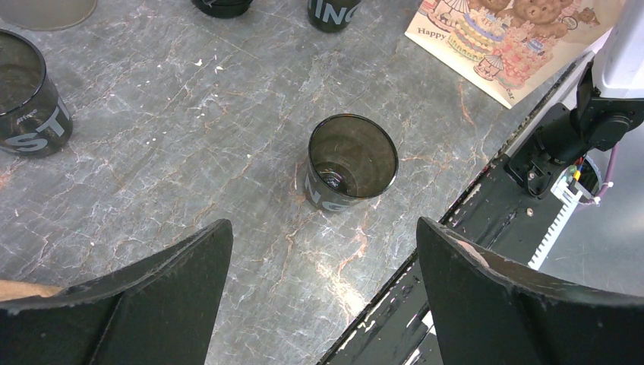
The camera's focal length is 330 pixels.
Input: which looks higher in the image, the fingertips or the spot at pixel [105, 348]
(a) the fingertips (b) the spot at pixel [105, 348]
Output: (a) the fingertips
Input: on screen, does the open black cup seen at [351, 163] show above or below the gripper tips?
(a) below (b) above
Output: (b) above
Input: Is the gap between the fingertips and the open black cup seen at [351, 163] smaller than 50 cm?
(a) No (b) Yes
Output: (b) Yes
